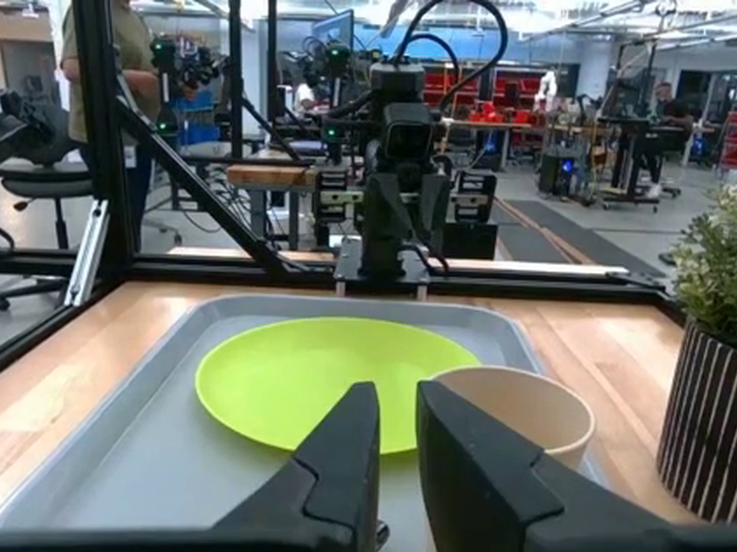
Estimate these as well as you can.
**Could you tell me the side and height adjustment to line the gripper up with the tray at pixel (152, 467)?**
Getting the TCP in line with the tray takes 14.4 cm to the left and 17.3 cm down.

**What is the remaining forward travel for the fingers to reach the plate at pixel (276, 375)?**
Measured along the approach axis, the fingertips are short of the plate by 36.4 cm.

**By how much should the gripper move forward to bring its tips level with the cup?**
The approach-axis offset between the TCP and the cup is 15.4 cm.

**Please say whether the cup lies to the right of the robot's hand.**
yes

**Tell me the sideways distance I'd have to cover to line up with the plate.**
The lateral move that lines the hand up with the plate is 7.9 cm to the left.

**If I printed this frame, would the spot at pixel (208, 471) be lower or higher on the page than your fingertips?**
The spot at pixel (208, 471) is lower in the frame.

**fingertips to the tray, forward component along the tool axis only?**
The forward offset of the tray from the gripper's fingertips along the gripper's axis is 22.2 cm.

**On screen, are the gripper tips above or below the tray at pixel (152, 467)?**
In the photo, the gripper tips are above the tray at pixel (152, 467).

